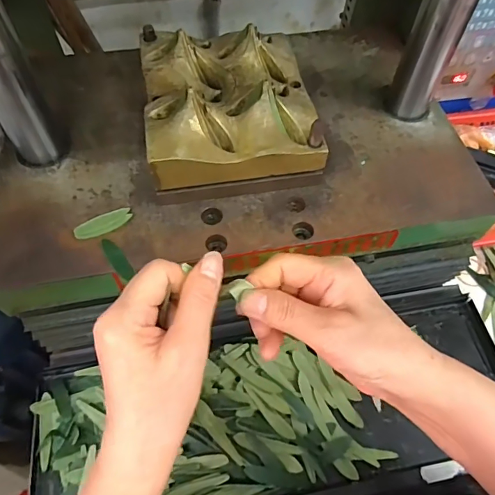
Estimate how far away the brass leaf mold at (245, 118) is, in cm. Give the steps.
Endpoints: (144, 124), (323, 125)
True size ≈ 18.8 cm
Size in the image = √((323 − 144)² + (125 − 124)²) = 179 px
Focal length ≈ 430 px
Depth = focal length × true size / size in the image = 430 × 18.8 / 179 = 45.2 cm
